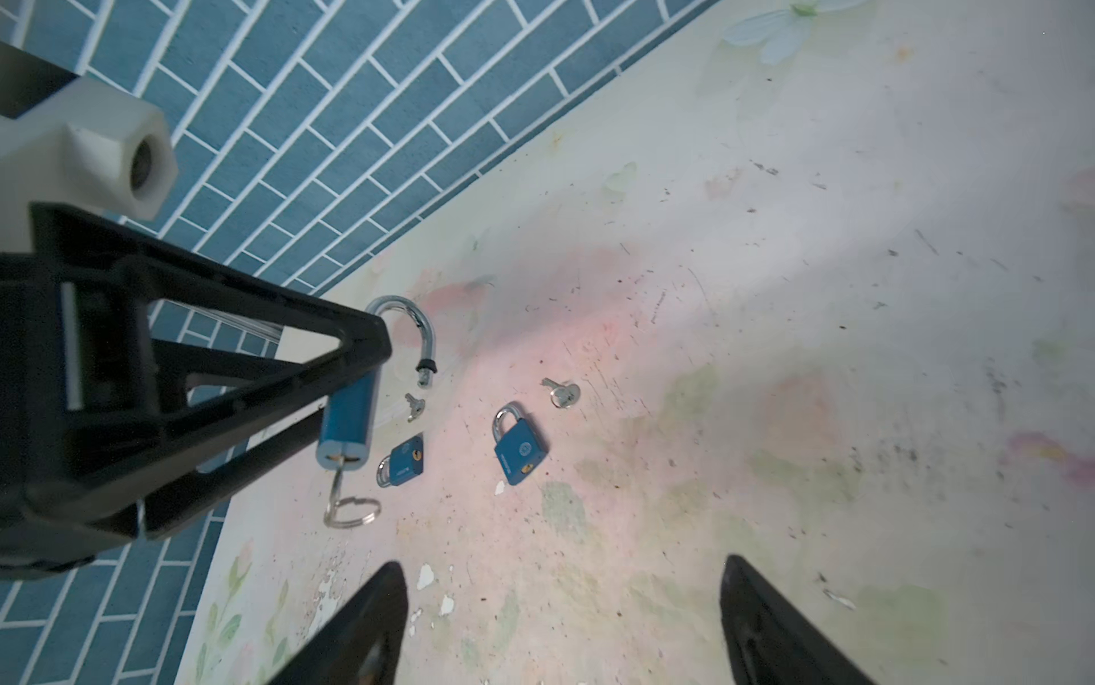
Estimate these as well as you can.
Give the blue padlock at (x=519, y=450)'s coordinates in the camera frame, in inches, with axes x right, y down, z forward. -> [-1.2, 2.7, 12.1]
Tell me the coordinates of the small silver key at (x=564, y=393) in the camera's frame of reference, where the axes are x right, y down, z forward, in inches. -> [0.3, 1.1, 12.5]
